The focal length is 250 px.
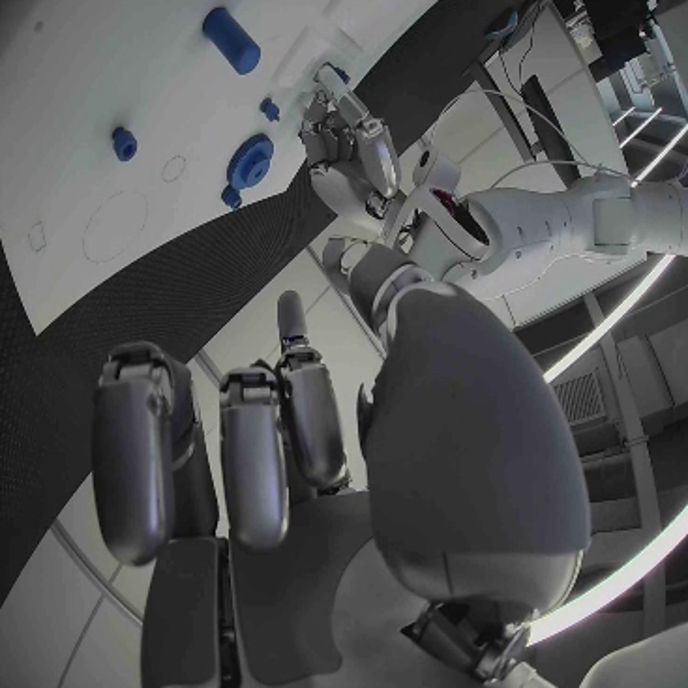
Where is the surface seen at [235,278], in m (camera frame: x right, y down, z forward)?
(-0.277, -0.133, 0.609)

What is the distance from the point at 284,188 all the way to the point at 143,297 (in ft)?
0.912

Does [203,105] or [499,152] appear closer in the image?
[203,105]

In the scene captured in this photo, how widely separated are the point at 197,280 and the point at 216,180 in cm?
21.9

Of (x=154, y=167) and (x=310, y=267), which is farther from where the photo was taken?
(x=310, y=267)

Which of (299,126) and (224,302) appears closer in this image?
(299,126)

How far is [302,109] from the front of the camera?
0.255 meters

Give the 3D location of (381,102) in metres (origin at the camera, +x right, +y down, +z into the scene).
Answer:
(0.071, -0.397, 0.428)

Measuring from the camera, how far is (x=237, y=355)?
1.320 metres

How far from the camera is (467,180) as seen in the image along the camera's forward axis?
4.158ft

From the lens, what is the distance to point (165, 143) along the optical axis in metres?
0.144

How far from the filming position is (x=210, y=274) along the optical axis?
1.482ft

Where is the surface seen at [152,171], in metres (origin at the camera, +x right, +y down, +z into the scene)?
(-0.154, -0.110, 0.153)

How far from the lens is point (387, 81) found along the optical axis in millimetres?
357

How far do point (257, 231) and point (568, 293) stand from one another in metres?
1.750

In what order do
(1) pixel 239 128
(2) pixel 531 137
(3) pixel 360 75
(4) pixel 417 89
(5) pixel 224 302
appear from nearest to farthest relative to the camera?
(1) pixel 239 128 → (3) pixel 360 75 → (4) pixel 417 89 → (5) pixel 224 302 → (2) pixel 531 137

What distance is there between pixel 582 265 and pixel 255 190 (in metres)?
1.754

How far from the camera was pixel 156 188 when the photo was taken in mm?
171

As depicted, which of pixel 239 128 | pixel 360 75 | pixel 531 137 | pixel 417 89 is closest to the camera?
pixel 239 128

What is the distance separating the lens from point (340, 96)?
196mm

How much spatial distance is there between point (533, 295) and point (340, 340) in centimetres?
124.8

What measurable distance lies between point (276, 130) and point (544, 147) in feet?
2.965

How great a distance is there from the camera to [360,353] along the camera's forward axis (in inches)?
58.16
